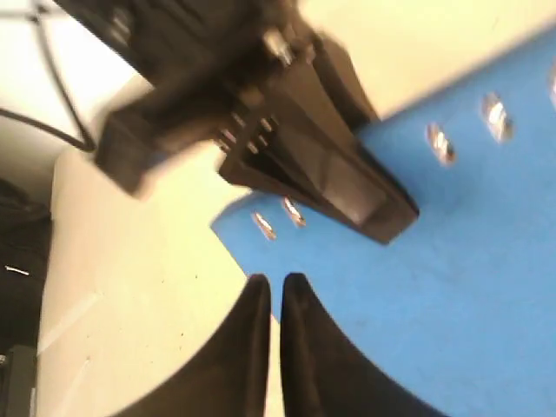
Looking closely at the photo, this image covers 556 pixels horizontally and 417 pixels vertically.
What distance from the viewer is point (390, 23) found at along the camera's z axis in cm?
41.6

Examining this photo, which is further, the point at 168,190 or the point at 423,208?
the point at 168,190

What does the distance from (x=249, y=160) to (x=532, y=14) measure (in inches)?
10.62

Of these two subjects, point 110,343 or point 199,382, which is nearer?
point 199,382

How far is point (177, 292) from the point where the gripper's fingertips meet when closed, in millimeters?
313

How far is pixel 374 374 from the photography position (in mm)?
71

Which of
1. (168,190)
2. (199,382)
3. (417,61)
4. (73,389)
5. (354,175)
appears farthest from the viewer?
(168,190)

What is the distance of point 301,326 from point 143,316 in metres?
0.38

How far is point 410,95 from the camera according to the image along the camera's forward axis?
355 millimetres

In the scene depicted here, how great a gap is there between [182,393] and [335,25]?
0.47m

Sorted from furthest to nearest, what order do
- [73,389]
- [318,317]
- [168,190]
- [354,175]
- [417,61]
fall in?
[168,190] → [73,389] → [417,61] → [354,175] → [318,317]

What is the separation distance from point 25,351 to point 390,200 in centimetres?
48.3

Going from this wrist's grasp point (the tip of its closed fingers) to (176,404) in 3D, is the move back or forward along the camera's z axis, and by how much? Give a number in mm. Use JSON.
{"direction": "back", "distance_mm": 59}

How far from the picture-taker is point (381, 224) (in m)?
0.19

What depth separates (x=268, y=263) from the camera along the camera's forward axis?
0.796ft

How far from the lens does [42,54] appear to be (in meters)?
0.69

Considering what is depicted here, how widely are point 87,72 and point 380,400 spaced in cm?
79.4

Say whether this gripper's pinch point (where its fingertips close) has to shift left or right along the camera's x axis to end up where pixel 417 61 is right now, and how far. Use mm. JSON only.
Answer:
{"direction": "right", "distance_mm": 121}

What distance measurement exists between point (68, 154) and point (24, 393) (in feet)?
1.47

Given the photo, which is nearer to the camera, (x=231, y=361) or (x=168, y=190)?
(x=231, y=361)

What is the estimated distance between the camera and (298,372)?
0.240ft

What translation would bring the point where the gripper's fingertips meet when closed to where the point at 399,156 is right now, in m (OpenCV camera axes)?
(0.054, -0.047, 0.066)

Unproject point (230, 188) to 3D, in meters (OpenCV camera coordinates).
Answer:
(-0.048, -0.003, 0.444)

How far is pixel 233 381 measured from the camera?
0.07 metres

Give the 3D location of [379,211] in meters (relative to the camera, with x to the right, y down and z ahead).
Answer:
(0.044, 0.009, 0.184)

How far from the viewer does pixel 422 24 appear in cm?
38.8

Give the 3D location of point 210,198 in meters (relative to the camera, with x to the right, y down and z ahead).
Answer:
(-0.070, 0.008, 0.456)
